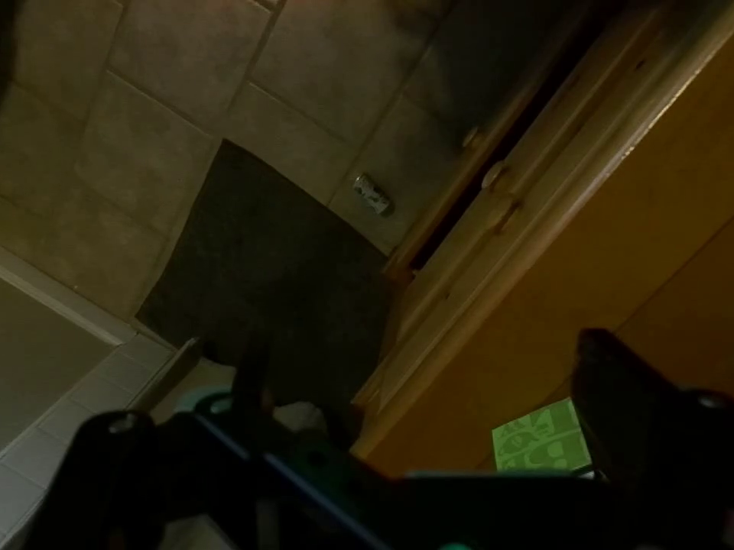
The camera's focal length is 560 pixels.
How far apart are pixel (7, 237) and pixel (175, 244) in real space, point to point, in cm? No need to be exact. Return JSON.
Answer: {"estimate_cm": 54}
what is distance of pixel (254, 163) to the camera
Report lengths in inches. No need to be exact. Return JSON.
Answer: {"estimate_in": 53}
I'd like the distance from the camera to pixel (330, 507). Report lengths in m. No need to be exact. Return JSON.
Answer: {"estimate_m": 0.08}
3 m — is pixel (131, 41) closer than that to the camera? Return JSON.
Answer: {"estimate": true}
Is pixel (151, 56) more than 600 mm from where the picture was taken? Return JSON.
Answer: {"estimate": true}
